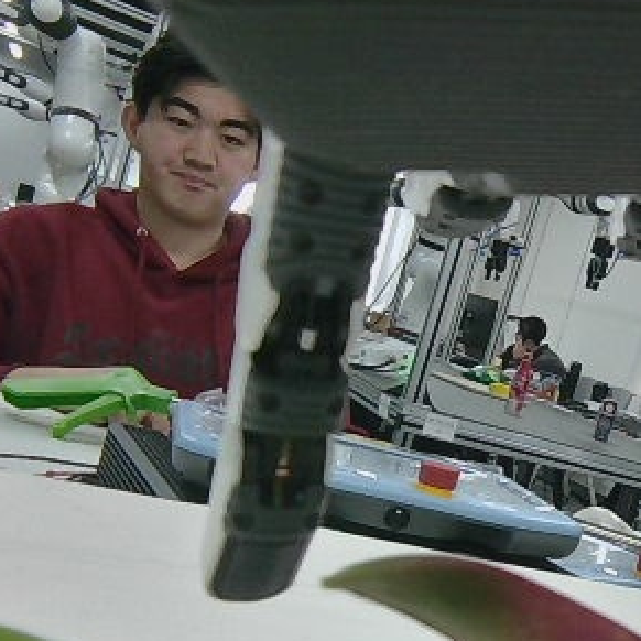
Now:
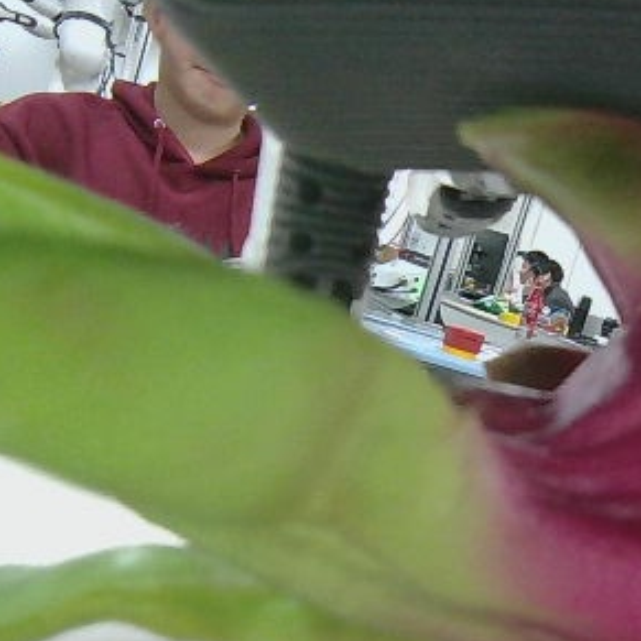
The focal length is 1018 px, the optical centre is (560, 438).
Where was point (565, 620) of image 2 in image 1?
out of view
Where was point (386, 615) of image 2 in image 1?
out of view
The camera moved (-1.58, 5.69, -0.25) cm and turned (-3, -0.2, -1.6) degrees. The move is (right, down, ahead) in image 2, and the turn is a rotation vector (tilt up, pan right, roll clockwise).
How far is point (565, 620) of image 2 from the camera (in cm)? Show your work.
Match in image 1: out of view, so can't triangulate
Depth: about 10.1 cm
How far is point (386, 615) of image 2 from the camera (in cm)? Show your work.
Match in image 1: out of view, so can't triangulate
Depth: about 10.3 cm
